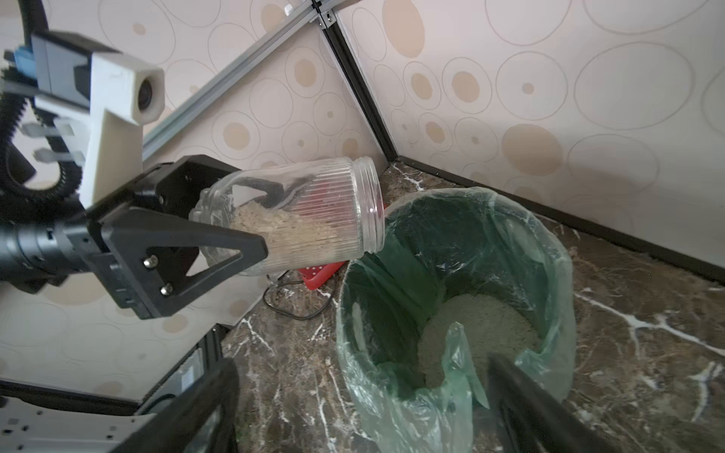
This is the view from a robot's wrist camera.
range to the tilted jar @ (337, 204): 7 inches
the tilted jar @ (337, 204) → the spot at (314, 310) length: 19 inches
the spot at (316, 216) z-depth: 7 inches
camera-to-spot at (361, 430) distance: 16 inches
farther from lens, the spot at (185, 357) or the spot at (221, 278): the spot at (185, 357)
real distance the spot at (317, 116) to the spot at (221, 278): 24 inches
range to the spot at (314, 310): 24 inches
